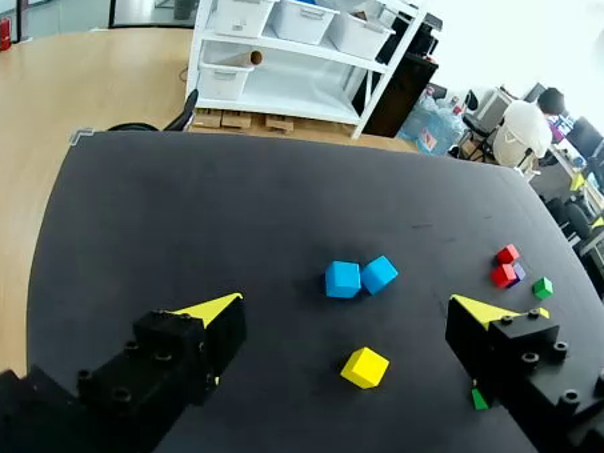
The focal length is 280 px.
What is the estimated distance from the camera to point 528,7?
4.474ft

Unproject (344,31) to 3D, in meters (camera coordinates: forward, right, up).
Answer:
(1.217, 0.193, 1.032)

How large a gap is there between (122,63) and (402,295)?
2.58m

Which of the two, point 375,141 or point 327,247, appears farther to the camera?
point 375,141

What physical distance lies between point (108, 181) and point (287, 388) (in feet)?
1.03

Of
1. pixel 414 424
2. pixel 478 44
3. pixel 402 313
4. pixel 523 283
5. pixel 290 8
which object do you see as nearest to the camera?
pixel 414 424

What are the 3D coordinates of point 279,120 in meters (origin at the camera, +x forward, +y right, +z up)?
(1.651, -0.153, 0.649)

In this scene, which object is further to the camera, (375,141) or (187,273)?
(375,141)

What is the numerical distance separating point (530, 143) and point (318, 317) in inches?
84.20

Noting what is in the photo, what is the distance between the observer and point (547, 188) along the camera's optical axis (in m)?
2.02

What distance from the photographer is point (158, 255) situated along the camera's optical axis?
0.27 metres

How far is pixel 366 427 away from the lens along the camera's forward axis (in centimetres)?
22.4

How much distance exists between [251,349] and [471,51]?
280.3 cm

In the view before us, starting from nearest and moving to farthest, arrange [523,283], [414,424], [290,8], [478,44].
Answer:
[414,424] < [523,283] < [290,8] < [478,44]

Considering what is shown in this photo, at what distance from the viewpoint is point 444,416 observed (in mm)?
240

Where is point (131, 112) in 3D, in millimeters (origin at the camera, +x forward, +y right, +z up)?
(1438, -1116, 669)

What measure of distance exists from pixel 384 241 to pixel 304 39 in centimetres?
129.2

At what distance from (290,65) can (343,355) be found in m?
1.93

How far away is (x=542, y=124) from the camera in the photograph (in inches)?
55.02

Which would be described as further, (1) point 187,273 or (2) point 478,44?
(2) point 478,44

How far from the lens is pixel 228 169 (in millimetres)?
370

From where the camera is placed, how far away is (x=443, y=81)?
82.95 inches

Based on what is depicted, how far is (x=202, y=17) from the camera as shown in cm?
98.6
